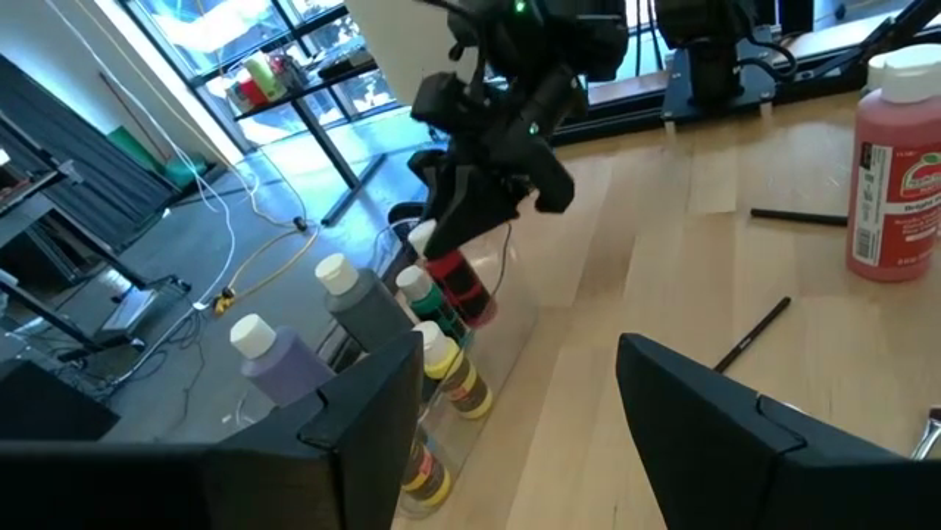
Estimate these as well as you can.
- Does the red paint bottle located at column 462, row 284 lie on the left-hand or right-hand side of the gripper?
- Left.
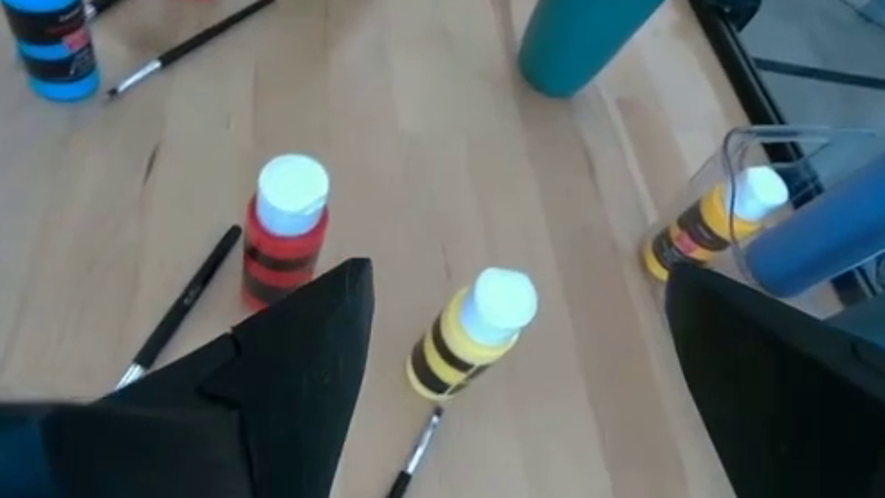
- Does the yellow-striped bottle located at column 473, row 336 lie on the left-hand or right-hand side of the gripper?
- Left.
